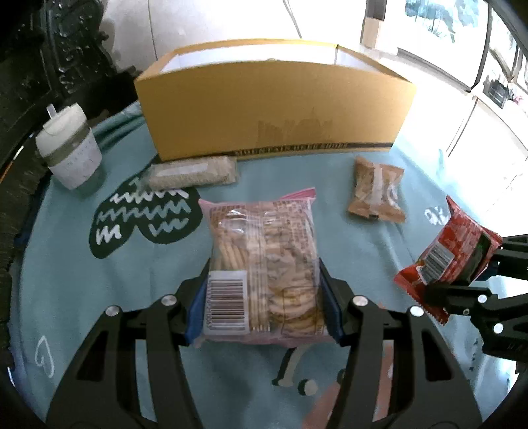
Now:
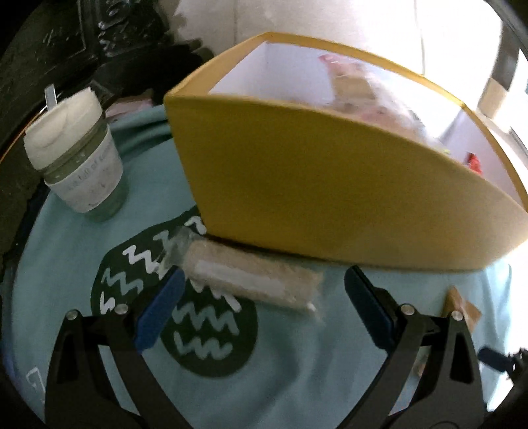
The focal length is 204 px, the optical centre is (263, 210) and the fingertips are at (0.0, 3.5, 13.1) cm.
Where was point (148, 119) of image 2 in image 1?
[113, 123]
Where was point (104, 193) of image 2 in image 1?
[93, 167]
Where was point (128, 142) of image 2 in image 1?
[101, 142]
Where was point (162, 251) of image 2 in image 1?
[136, 187]
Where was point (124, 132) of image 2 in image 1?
[99, 135]
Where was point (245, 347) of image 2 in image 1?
[196, 216]
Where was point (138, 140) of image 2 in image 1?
[107, 140]
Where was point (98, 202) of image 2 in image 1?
[89, 174]
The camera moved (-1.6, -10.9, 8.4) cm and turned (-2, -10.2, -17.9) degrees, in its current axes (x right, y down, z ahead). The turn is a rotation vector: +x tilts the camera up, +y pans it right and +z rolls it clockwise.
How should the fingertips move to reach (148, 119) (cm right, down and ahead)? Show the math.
Same point in image 1: (113, 123)
Lens distortion: too large to triangulate
Depth by eye: about 19.3 cm
Right of the camera: about -13.3 cm
Down from the camera: about -10.6 cm
From the fingertips = (right, down, depth) - fingertips = (-13.3, -10.6, 19.3) - (0.0, 3.5, 13.1) = (-13.3, -14.1, 6.2) cm
Between the fingers? no
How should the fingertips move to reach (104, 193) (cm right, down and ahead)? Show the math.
Same point in image 1: (93, 167)
Lens distortion: too large to triangulate
Depth by eye: about 14.3 cm
Right of the camera: about -14.4 cm
Down from the camera: about -1.5 cm
From the fingertips = (right, down, depth) - fingertips = (-14.4, -1.5, 14.3) - (0.0, 3.5, 13.1) = (-14.4, -5.0, 1.2) cm
Between the fingers? no
